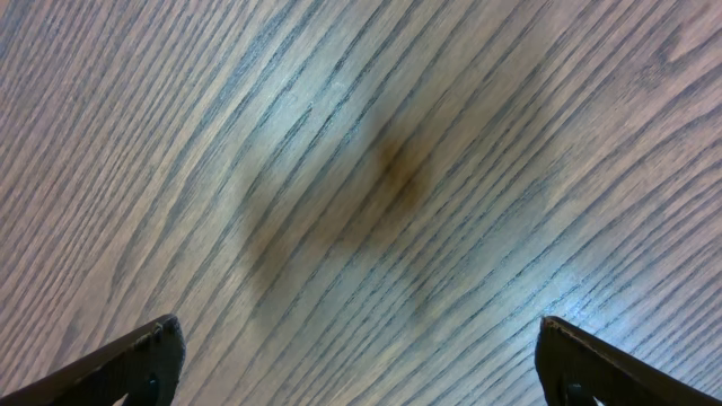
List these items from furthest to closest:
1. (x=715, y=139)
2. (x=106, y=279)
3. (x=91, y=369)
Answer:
(x=106, y=279) > (x=715, y=139) > (x=91, y=369)

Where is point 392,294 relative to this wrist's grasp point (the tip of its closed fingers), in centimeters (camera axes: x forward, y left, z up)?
(6.4, -1.5, -0.6)

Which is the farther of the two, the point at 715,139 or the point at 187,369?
the point at 187,369

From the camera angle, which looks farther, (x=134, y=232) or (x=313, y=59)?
(x=134, y=232)

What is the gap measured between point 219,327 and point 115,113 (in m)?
0.104

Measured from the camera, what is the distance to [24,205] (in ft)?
0.536

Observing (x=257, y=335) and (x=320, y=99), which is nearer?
(x=320, y=99)

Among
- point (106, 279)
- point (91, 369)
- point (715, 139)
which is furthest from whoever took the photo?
point (106, 279)

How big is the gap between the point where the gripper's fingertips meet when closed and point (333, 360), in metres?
0.083

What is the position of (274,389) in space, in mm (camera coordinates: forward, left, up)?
(173, 39, -89)

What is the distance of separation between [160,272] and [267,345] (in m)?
0.059

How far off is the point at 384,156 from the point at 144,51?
0.345 feet

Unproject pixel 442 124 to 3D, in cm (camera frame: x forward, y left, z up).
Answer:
(14.3, -3.3, 3.0)

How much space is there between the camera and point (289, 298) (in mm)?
163

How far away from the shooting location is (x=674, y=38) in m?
0.131

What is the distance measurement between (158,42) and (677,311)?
0.240m

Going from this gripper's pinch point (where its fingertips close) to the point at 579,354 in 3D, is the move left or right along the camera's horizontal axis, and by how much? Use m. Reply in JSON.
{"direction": "right", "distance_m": 0.047}

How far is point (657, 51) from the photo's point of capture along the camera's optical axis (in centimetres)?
13.3

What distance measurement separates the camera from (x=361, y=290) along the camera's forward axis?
15.9 centimetres

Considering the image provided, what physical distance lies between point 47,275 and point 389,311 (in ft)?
0.525

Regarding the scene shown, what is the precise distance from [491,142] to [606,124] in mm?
43

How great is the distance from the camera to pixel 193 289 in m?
0.166

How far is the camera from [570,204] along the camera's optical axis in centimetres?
14.6

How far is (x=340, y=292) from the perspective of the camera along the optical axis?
6.32 inches

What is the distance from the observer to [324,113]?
0.146 meters

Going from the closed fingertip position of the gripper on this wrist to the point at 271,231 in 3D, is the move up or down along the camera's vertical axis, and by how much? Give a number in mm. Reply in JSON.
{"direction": "up", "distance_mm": 22}

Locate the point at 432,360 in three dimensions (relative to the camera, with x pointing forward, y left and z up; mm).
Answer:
(164, -34, -71)
